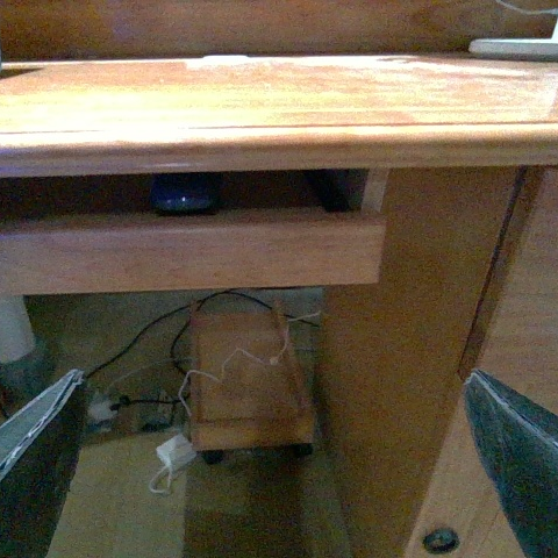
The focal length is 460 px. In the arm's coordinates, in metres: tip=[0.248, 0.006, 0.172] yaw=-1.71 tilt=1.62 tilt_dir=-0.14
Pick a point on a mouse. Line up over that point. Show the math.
Mouse: at (184, 195)
Going straight down, the gripper lands at: (270, 388)
Gap right in the picture ≈ -0.043 m
Gap up in the picture ≈ 0.228 m
Picture right, in the arm's axes = (cos(yaw), sin(yaw)) = (cos(-1.71), sin(-1.71)) = (-0.139, -0.990)
Picture up, in the arm's axes = (-sin(yaw), cos(yaw)) = (0.990, -0.139)
Move = gap right × picture right + gap up × picture up = -0.043 × (-0.139, -0.990) + 0.228 × (0.990, -0.139) = (0.232, 0.011) m
Target = tip + move = (0.248, 0.006) + (0.232, 0.011) = (0.480, 0.017) m
Distance to move = √(0.232² + 0.011²) = 0.232 m
Lined up before the move (within 0.02 m)? 0.232 ≥ 0.02, so no
